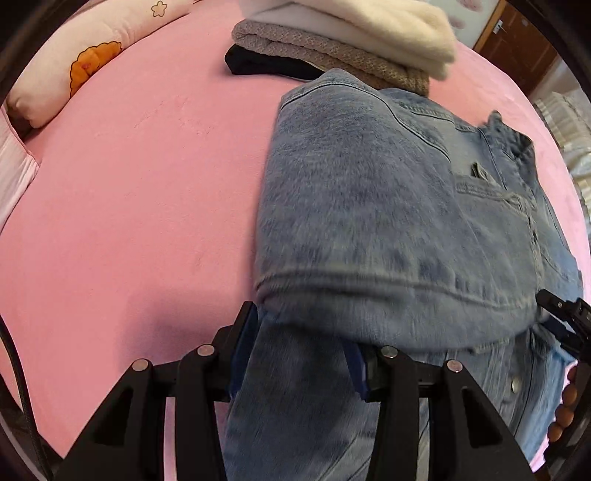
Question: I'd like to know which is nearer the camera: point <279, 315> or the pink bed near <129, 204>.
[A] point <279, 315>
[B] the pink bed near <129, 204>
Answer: A

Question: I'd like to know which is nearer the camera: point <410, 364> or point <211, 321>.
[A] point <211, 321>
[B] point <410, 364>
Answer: B

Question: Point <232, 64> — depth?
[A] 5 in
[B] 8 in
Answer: B

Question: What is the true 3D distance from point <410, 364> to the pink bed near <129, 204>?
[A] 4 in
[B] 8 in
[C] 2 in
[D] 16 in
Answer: B

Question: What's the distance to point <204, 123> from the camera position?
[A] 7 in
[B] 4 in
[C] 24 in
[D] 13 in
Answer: A

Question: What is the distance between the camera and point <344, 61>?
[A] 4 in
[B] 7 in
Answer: B

